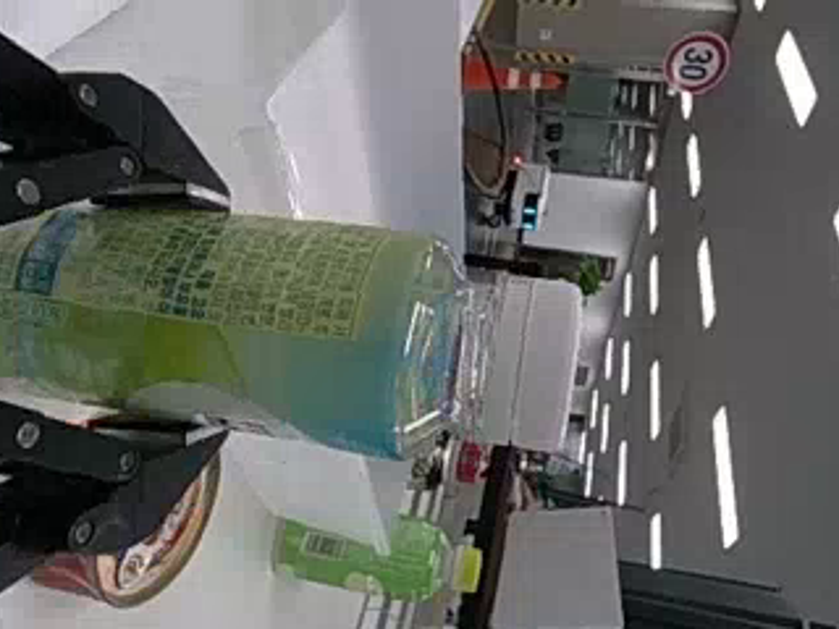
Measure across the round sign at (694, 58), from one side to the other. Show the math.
True size ≈ 41.8 cm
Opposite edges: (678, 42), (717, 81)
Size in pixels = √((717 - 678)² + (81 - 42)²) = 55 px
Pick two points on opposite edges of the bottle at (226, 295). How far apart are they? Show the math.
True size ≈ 4.8 cm
Opposite edges: (213, 423), (235, 215)
Size in pixels = √((235 - 213)² + (423 - 215)²) = 209 px
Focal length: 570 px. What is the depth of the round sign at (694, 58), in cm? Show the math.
Distance from the camera = focal length × true size / size in pixels = 570 × 41.8 / 55 = 433.2 cm
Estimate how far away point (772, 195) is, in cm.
466.2
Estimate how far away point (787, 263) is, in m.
4.171
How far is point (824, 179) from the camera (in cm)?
383.7
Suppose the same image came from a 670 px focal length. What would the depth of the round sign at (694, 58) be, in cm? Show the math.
Distance from the camera = focal length × true size / size in pixels = 670 × 41.8 / 55 = 509.2 cm
